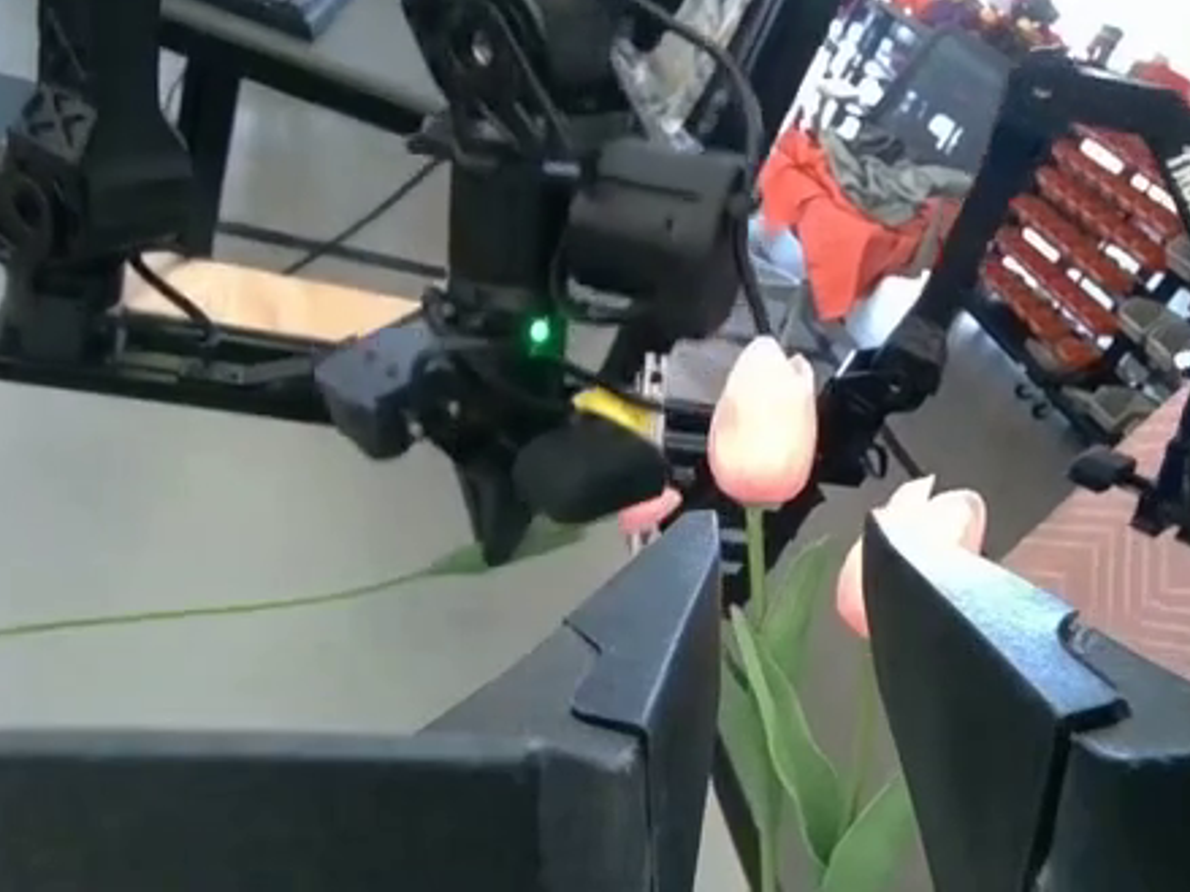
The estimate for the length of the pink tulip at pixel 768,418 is 51 mm.
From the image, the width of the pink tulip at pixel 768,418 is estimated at 31 mm.
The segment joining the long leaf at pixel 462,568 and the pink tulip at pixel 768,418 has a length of 339 mm.
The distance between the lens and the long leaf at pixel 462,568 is 542 mm.
